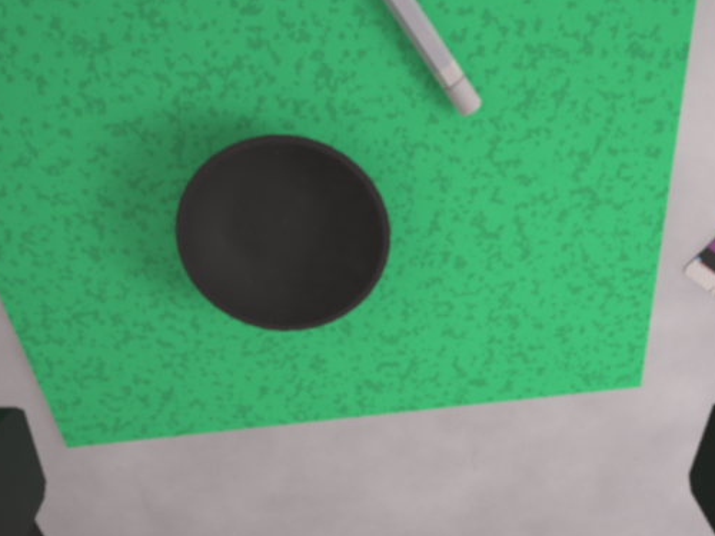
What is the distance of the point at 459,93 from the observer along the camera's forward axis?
0.771 ft

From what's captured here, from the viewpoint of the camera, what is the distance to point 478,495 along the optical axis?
13.82 inches

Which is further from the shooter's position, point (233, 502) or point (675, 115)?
point (233, 502)

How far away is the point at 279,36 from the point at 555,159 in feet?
0.411

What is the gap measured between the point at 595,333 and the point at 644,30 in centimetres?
14.0

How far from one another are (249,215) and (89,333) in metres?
0.104

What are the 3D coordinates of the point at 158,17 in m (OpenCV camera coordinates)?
(-0.075, -0.095, 0.227)

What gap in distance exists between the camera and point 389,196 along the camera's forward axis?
0.863 feet

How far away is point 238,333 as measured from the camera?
0.292m

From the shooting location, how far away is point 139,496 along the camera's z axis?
0.342 meters

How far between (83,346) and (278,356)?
0.095 metres

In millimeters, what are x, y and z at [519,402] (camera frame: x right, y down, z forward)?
(87, 72, 320)

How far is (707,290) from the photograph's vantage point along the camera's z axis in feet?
0.962

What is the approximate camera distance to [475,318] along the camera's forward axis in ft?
0.961

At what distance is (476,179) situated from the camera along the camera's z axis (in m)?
0.261
